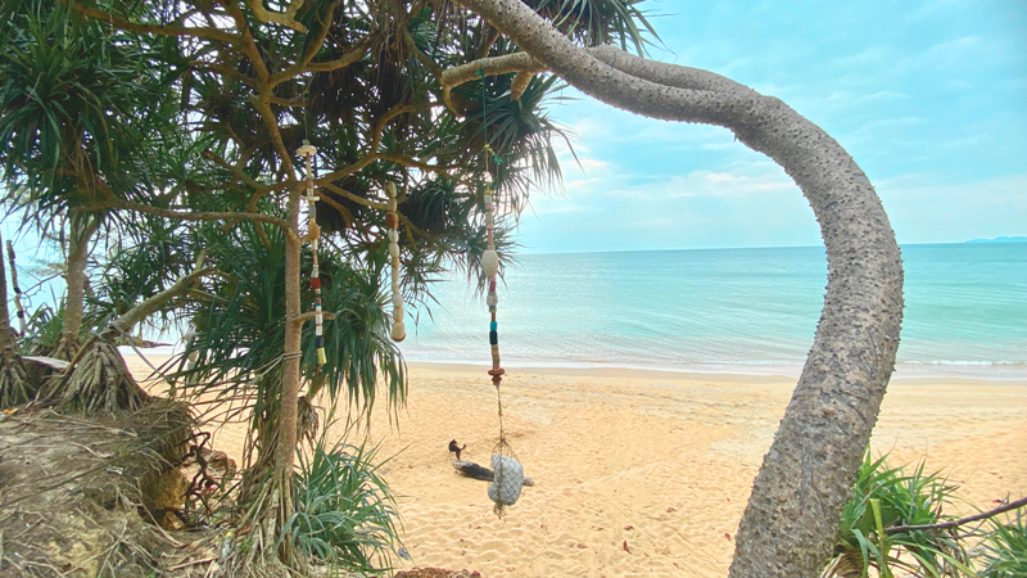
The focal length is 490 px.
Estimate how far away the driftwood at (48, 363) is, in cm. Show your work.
Endpoints: (21, 356), (68, 367)
Real size ~ 23.4 cm
Size in pixels = sqrt((68 - 21)**2 + (367 - 356)**2) = 48 px
Depth = focal length * real size / size in pixels = 490 * 23.4 / 48 = 238.9 cm
